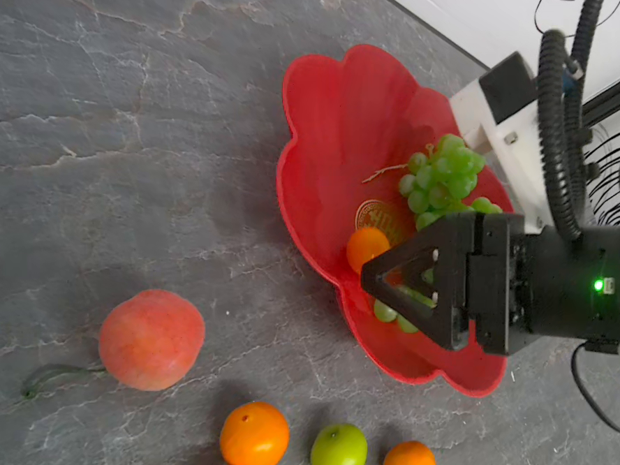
How far is the peach at (151,339) from me, looking through this camera?
=> 0.211 m
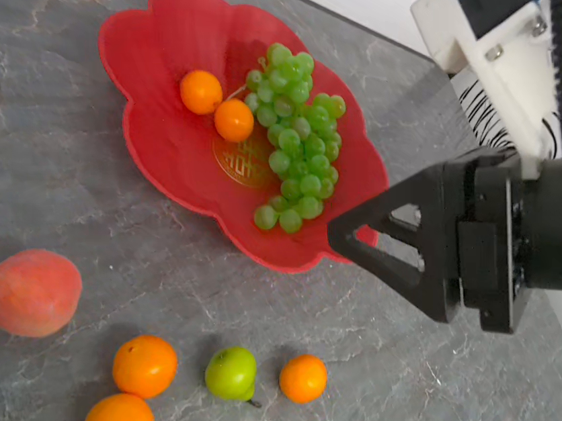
How far is the spot at pixel (78,95) from me, looking through this camera?
=> 0.361 m
